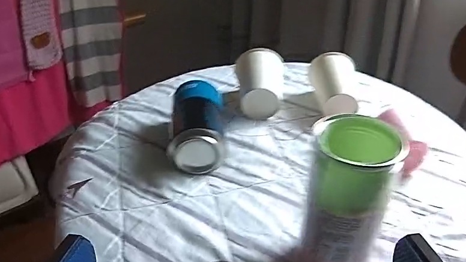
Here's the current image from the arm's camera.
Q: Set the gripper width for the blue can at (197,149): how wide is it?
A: 55 millimetres
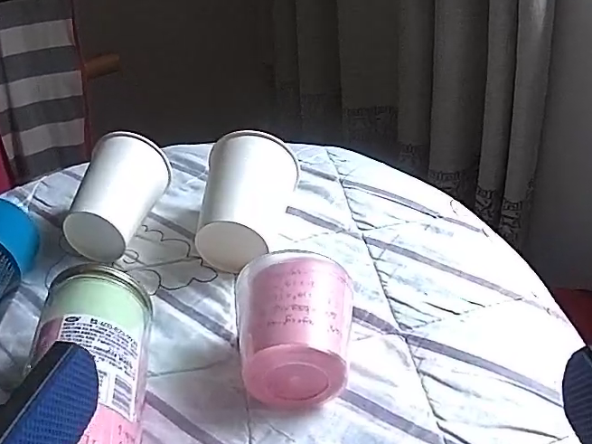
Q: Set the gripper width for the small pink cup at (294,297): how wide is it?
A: 58 millimetres
